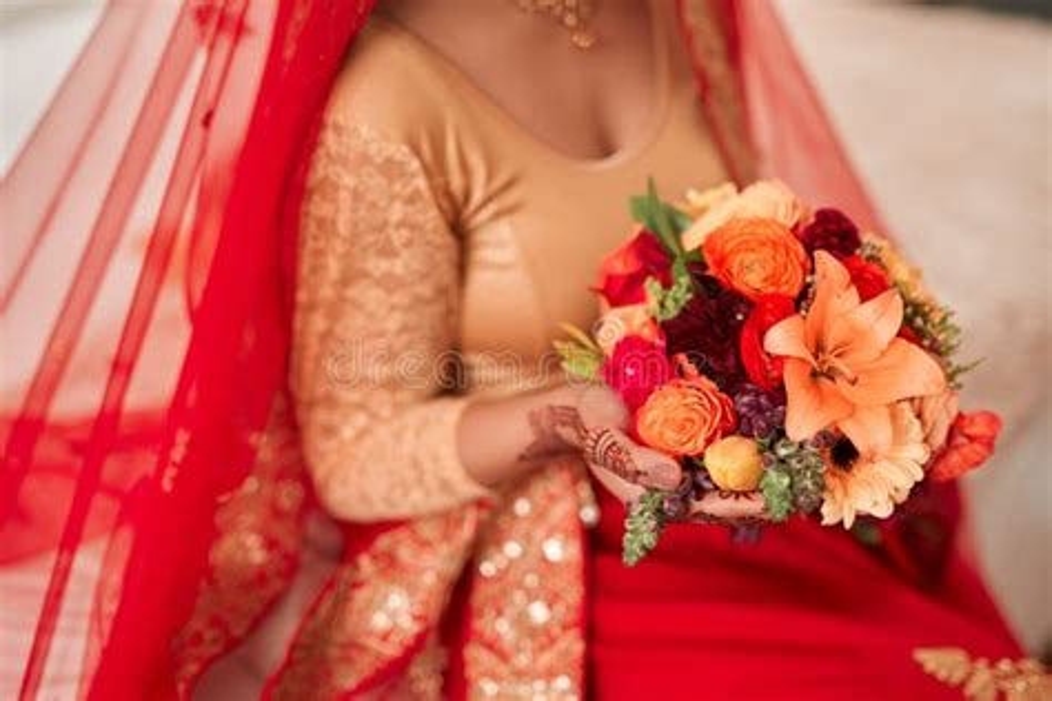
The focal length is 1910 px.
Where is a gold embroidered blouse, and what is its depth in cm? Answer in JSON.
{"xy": [449, 262], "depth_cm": 142.6}
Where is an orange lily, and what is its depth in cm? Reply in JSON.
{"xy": [848, 360], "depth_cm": 124.3}
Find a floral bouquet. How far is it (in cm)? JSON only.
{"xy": [775, 358], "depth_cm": 123.9}
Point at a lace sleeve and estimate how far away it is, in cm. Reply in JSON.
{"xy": [376, 333], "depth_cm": 140.0}
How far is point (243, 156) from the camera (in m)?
1.31
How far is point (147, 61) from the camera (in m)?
1.32
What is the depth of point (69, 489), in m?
1.30
